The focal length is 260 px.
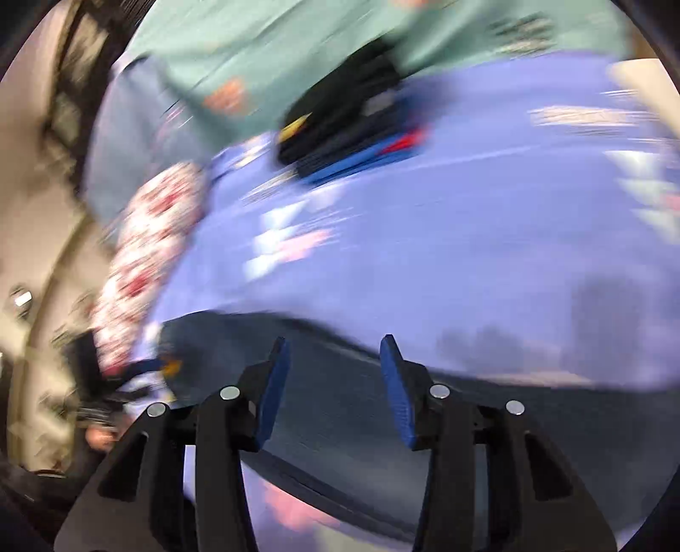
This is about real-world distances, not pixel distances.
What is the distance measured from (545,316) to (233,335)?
35.1 cm

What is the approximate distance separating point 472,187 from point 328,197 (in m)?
0.23

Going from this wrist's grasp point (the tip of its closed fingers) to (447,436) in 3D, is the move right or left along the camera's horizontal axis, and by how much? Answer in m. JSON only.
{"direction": "right", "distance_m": 0.029}

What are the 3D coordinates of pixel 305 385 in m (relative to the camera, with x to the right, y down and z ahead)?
(-0.031, 0.106, 0.240)

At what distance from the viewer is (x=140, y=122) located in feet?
2.10

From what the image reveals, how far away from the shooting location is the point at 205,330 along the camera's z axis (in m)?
0.35

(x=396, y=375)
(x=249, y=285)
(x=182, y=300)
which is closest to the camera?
(x=396, y=375)

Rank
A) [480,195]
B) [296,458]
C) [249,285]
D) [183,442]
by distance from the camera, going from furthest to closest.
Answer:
[249,285] > [480,195] > [296,458] > [183,442]

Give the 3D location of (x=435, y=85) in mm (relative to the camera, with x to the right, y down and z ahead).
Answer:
(189, -369, 373)

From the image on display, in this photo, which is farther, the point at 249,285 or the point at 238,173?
the point at 238,173

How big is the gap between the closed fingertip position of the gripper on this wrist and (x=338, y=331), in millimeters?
153

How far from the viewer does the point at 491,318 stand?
0.20 m

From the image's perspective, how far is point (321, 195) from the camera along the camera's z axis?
43.6 centimetres

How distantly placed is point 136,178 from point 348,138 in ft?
3.95

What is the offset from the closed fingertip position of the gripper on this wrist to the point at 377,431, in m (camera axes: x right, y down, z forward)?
(0.031, 0.088, 0.055)

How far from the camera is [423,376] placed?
8.7 centimetres

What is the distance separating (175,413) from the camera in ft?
0.22

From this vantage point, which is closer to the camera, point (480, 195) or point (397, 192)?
point (480, 195)

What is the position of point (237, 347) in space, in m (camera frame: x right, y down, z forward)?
(-0.127, 0.090, 0.308)

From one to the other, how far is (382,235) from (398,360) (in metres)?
0.24

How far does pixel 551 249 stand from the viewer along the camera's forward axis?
19.0 centimetres

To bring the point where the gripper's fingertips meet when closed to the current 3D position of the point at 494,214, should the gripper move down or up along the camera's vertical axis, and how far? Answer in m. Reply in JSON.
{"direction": "up", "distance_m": 0.106}

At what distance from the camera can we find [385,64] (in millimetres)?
257

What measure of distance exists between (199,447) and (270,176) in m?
0.59

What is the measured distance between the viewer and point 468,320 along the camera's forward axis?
209mm

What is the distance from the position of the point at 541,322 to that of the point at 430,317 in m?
0.11
